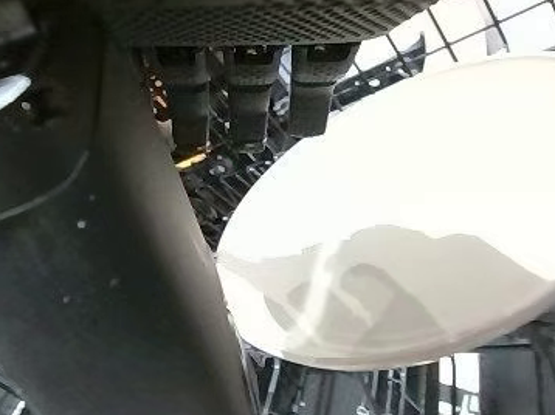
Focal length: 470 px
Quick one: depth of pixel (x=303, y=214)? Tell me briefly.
29.9 centimetres, roughly.
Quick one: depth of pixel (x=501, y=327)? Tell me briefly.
17.3 centimetres, roughly.
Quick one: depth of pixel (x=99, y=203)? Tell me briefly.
5.7 centimetres, roughly.
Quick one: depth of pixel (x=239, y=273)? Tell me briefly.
27.7 centimetres, roughly.
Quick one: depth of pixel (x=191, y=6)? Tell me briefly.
6.3 centimetres, roughly.
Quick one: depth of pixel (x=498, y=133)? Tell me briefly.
25.8 centimetres, roughly.
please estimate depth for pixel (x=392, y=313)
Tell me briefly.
Approximately 21.5 centimetres.
